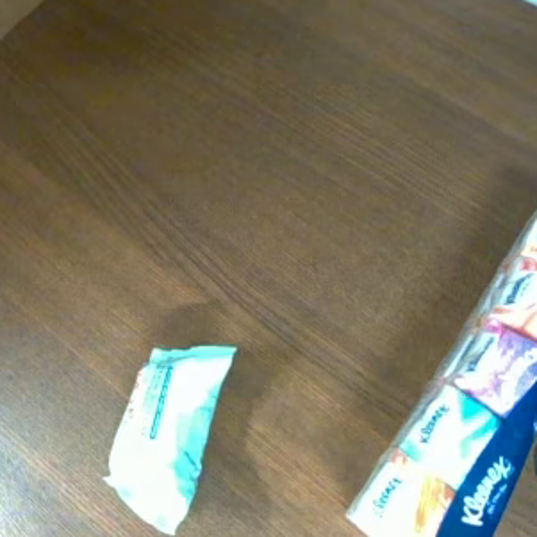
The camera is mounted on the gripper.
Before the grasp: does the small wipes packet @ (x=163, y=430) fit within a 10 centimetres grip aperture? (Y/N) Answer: Y.
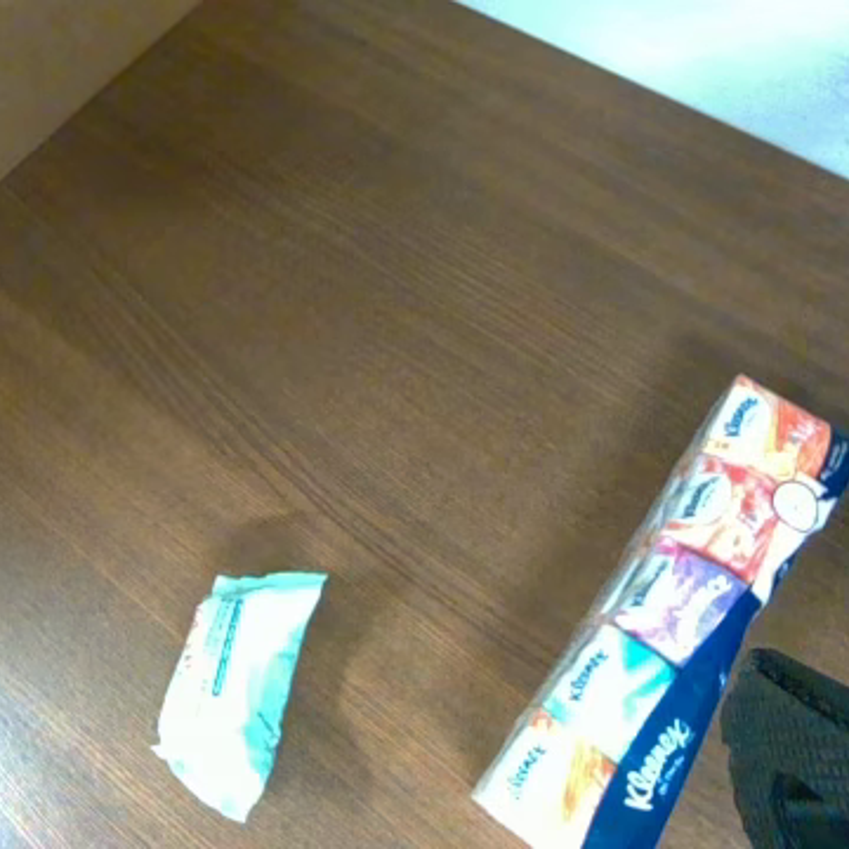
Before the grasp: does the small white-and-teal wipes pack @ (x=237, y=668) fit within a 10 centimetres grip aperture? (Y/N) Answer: Y.
